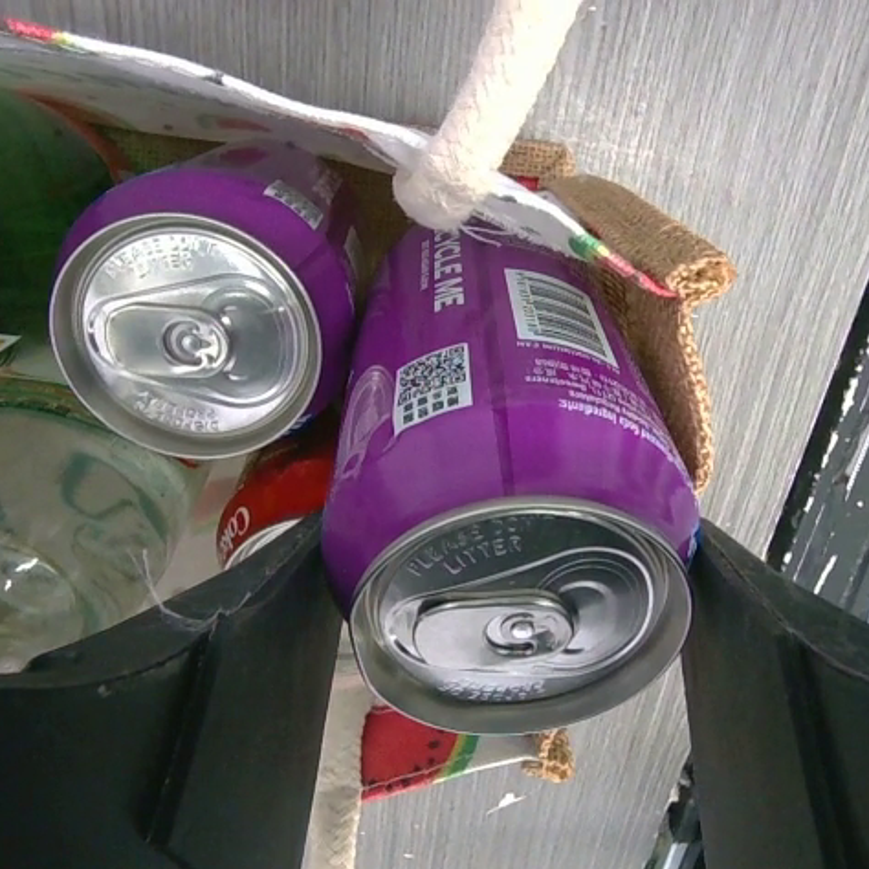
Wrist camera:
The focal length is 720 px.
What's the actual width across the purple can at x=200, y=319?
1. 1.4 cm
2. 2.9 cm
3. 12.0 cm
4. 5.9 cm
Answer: 4. 5.9 cm
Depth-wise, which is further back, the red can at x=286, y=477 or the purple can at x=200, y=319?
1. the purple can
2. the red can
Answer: 2. the red can
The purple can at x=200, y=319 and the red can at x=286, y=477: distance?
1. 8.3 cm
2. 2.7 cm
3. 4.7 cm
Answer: 3. 4.7 cm
